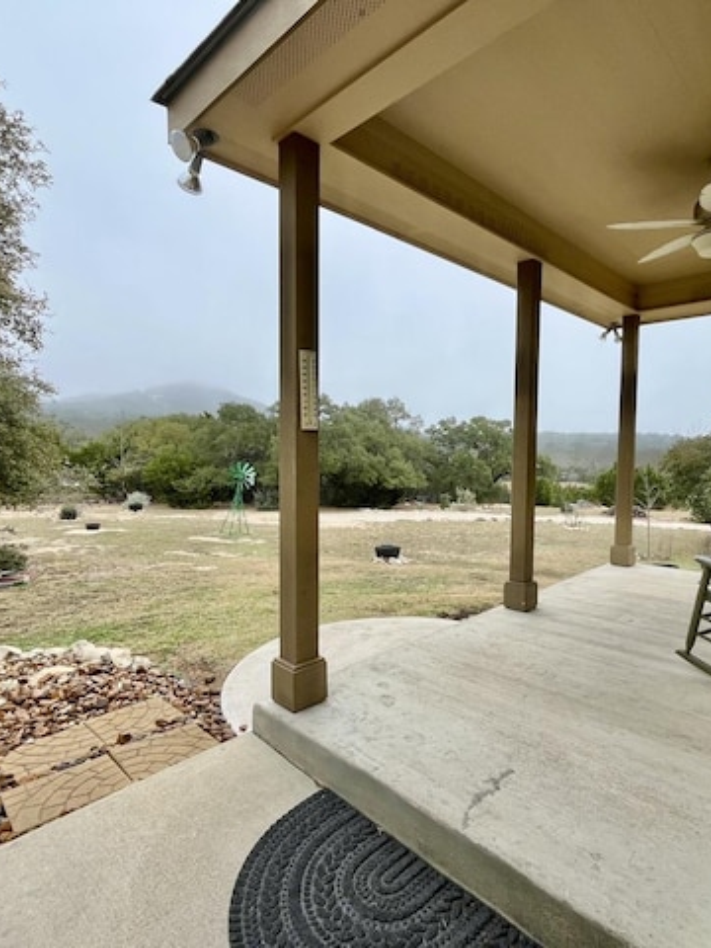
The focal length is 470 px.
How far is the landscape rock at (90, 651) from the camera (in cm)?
350.0
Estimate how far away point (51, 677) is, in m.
3.170
